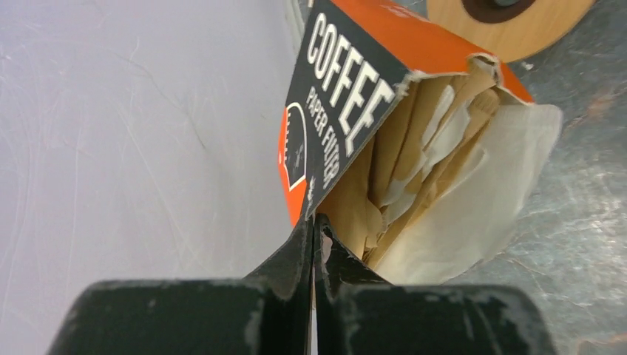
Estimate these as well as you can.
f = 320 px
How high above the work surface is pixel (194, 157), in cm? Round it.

Its height is 17 cm.

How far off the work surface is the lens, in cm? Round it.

The camera is at 31 cm.

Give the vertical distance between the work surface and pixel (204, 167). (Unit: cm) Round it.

Its height is 16 cm.

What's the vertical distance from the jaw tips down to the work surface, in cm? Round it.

The tips are 22 cm up.

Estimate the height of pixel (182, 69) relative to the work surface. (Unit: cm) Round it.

It's 16 cm up.

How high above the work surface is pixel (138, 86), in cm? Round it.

Its height is 21 cm.

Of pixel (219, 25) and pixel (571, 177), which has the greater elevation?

Pixel (219, 25) is higher.

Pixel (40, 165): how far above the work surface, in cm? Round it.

It's 31 cm up.

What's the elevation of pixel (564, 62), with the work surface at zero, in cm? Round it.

It's 0 cm up.

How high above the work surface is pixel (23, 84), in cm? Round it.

It's 31 cm up.

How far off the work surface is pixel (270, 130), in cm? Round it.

It's 5 cm up.

